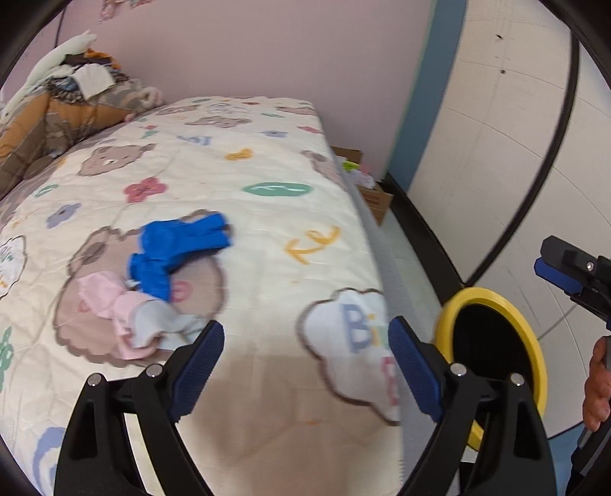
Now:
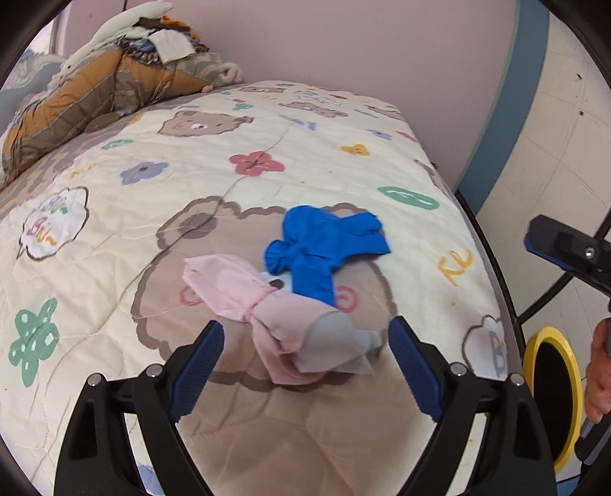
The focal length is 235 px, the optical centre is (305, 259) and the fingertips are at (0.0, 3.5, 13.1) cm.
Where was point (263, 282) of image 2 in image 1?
[121, 287]
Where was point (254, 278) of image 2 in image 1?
[115, 285]
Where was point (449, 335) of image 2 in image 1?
[281, 314]
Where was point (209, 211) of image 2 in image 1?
[101, 239]
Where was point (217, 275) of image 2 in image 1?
[97, 287]
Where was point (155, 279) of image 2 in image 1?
[65, 298]
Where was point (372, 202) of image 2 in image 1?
[231, 202]
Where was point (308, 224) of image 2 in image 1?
[151, 236]
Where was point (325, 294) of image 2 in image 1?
[163, 289]
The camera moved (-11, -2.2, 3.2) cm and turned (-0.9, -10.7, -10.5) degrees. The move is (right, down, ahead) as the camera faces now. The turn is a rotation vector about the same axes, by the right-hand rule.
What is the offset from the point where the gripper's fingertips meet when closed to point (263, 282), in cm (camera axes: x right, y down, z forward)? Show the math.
Same point in image 1: (121, 287)
Lens distortion: too large to triangulate
Depth by eye ≈ 16.4 cm
Right of the camera = (x - centre x) × depth / focal length = (263 - 305) × 16.4 / 235 = -2.9 cm
Down from the camera = (y - centre y) × depth / focal length = (282 - 259) × 16.4 / 235 = 1.6 cm
Offset = (right, down, depth) - fingertips = (-2.9, 1.6, 16.4) - (0.0, 3.5, 13.1) = (-2.9, -1.9, 3.3) cm
If I closed now, would that point be between the fingertips? no
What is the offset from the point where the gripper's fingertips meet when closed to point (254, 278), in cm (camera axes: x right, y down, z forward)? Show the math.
Same point in image 1: (115, 285)
Lens distortion: too large to triangulate
Depth by eye ≈ 16.6 cm
Right of the camera = (x - centre x) × depth / focal length = (254 - 305) × 16.6 / 235 = -3.6 cm
Down from the camera = (y - centre y) × depth / focal length = (278 - 259) × 16.6 / 235 = 1.3 cm
Offset = (right, down, depth) - fingertips = (-3.6, 1.3, 16.6) - (0.0, 3.5, 13.1) = (-3.6, -2.2, 3.5) cm
If I closed now, would that point be between the fingertips? no
